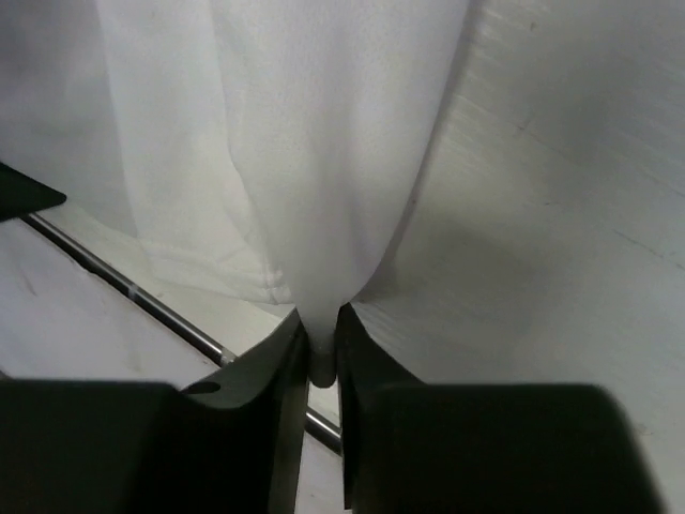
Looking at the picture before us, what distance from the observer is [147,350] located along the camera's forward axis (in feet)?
0.849

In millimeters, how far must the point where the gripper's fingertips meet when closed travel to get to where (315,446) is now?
108

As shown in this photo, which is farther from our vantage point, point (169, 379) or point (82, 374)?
point (82, 374)

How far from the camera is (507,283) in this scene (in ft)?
0.383

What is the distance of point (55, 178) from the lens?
202mm

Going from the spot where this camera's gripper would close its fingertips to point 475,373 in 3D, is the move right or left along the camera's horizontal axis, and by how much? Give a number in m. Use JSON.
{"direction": "right", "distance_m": 0.051}

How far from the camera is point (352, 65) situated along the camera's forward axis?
3.77 inches

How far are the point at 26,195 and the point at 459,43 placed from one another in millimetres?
192

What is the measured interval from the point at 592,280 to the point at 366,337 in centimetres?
5.9

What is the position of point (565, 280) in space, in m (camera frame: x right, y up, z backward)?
(0.058, -0.004, -0.108)

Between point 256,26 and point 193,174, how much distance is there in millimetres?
54

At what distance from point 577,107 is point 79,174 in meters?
0.197

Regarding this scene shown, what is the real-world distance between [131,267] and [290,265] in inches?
4.94

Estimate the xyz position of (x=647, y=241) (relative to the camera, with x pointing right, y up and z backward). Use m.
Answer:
(0.069, 0.005, -0.094)

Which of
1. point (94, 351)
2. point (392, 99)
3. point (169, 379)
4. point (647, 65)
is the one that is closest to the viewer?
point (647, 65)

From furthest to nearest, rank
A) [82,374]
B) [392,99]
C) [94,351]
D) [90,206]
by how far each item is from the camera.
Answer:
[82,374] → [94,351] → [90,206] → [392,99]

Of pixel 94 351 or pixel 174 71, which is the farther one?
pixel 94 351

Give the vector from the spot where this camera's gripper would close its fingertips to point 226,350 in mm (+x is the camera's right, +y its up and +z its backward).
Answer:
(-54, -28, -66)

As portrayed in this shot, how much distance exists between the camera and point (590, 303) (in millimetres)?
109

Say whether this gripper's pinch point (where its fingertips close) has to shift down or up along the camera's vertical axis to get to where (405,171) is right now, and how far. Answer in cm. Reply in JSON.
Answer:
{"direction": "up", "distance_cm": 4.0}

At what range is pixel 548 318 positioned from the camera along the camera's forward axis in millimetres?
117

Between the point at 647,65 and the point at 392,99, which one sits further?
the point at 392,99

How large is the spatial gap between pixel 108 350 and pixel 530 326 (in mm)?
283

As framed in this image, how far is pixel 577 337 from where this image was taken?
116 millimetres

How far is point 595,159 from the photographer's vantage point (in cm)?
9.0

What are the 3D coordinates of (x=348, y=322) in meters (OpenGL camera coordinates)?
(0.002, -0.017, -0.118)

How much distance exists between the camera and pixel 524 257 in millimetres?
110
